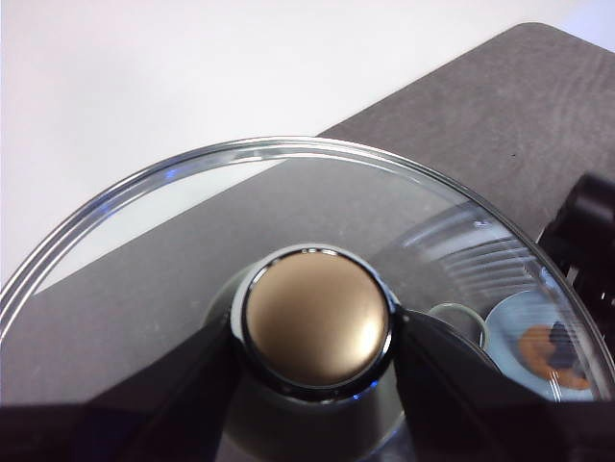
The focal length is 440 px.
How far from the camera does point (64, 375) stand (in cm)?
65.2

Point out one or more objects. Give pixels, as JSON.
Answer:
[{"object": "glass lid", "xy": [145, 192]}]

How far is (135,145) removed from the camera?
2.255ft

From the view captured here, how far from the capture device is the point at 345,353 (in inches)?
4.08

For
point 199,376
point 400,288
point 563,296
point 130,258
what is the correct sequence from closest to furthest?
point 199,376 → point 563,296 → point 400,288 → point 130,258

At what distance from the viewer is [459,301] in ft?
1.800

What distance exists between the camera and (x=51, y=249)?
0.162 meters

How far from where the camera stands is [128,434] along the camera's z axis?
6.7cm

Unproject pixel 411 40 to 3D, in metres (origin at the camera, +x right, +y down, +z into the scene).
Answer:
(0.191, -0.375, 0.862)

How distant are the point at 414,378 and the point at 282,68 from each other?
2.339 ft

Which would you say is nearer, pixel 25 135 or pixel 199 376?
pixel 199 376

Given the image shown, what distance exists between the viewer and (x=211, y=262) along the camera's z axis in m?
0.730

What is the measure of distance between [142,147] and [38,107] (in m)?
0.151

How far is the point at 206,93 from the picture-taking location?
697mm

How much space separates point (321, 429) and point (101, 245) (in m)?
0.759

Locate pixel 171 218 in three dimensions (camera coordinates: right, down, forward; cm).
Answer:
(-26.3, -2.5, 80.4)

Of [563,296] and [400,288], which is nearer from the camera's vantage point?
[563,296]

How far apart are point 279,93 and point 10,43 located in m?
0.394
